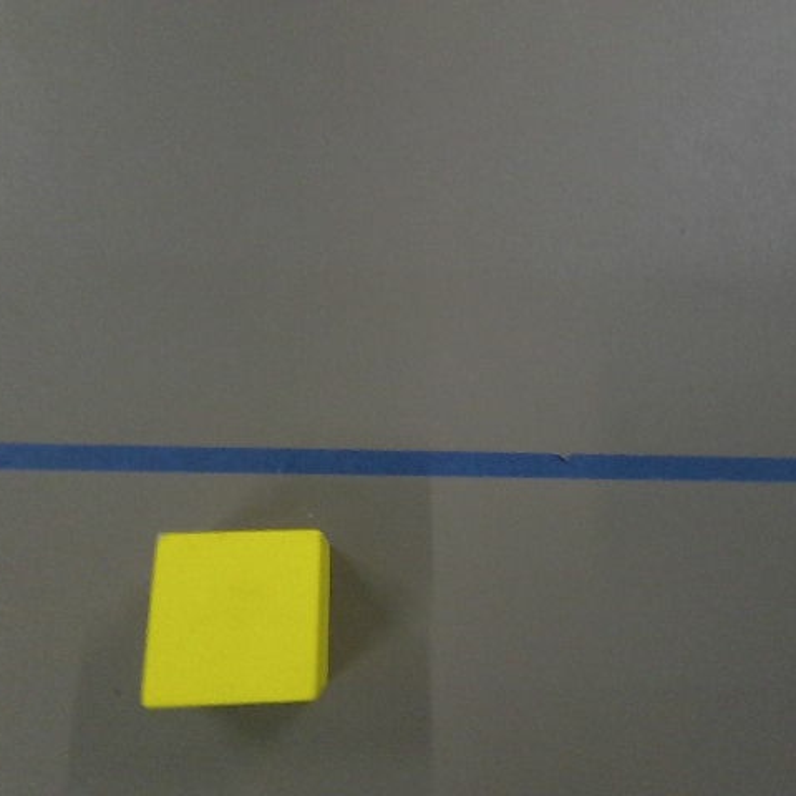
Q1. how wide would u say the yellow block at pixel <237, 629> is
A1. approx. 5.2 cm

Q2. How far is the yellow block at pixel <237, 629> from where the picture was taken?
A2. approx. 22.9 cm

